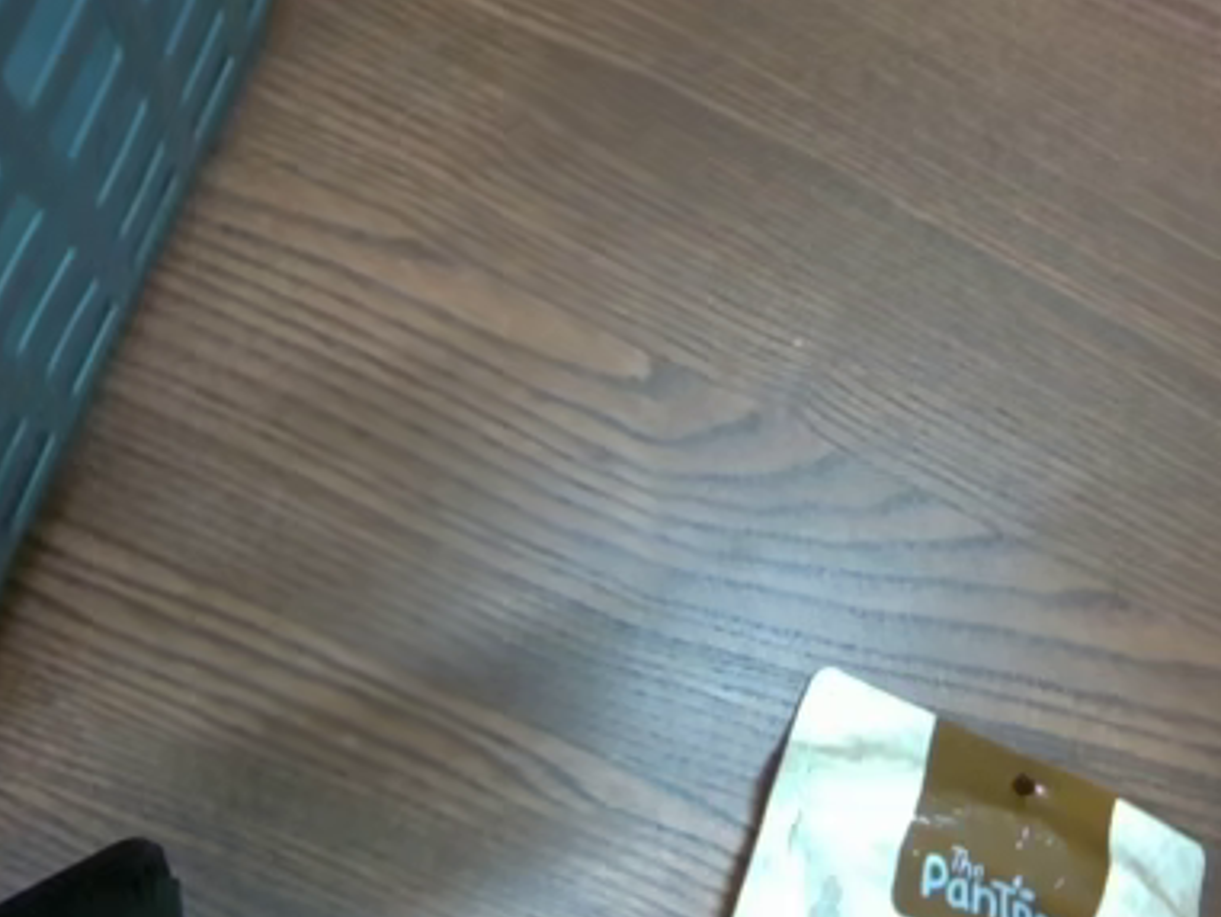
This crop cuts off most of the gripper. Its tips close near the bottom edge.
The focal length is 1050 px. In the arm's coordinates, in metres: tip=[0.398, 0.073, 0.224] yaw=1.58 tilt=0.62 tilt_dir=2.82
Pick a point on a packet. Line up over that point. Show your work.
Packet: pixel (969, 902)
Where the gripper would land: (533, 731)
Offset right in the image ≈ 0.131 m
Offset up in the image ≈ -0.049 m
Image right, in the arm's axes = (cos(yaw), sin(yaw)) = (cos(1.58), sin(1.58)) = (-0.009, 1.000)
Image up, in the arm's axes = (-sin(yaw), cos(yaw)) = (-1.000, -0.009)
Move = offset right × image right + offset up × image up = 0.131 × (-0.009, 1.000) + (-0.049) × (-1.000, -0.009) = (0.048, 0.131) m
Target = tip + move = (0.398, 0.073) + (0.048, 0.131) = (0.446, 0.204) m
Length of the move = √(0.048² + 0.131²) = 0.140 m
Lined up to begin with (within 0.02 m)? 0.140 ≥ 0.02, so no
